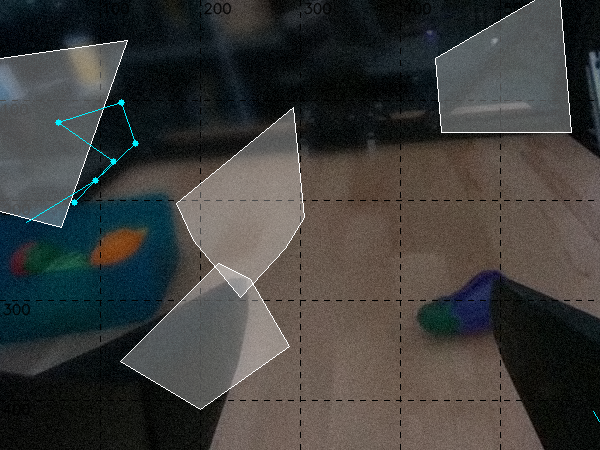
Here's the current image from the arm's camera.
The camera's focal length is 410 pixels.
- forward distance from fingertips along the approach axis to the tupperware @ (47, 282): 18 centimeters
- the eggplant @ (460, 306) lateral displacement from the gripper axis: right: 8 centimeters
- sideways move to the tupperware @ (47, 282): left: 23 centimeters
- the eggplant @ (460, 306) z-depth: 28 centimeters
